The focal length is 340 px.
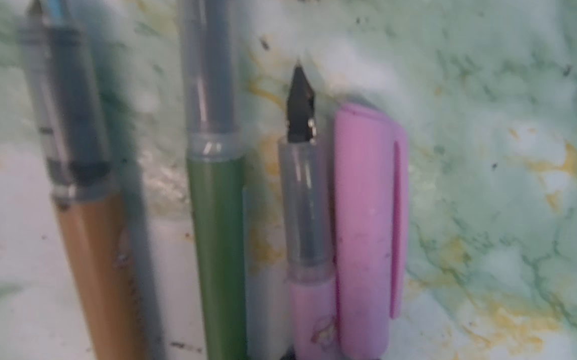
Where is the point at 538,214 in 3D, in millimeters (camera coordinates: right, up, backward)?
(67, -9, -83)

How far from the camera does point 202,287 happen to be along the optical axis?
79 millimetres

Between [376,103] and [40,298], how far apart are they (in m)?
0.091

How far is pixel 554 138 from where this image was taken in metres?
0.077

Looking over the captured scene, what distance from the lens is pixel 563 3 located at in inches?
2.65

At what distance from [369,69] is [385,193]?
26 millimetres

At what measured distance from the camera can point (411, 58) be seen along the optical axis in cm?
7.1

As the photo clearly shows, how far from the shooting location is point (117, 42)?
0.070m

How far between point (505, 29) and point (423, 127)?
1.02 inches

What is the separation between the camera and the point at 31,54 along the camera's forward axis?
62mm

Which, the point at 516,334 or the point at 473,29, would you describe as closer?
the point at 473,29

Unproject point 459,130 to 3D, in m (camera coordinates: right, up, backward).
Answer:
(0.041, 0.011, -0.076)

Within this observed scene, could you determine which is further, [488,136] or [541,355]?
[541,355]

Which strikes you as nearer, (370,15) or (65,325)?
(370,15)

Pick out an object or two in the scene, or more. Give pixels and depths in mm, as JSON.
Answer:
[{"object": "pink pen", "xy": [313, 314], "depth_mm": 79}]

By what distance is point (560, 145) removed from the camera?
7.7 cm

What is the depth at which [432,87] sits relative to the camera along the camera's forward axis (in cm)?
7.3

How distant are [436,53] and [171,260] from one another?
77 mm
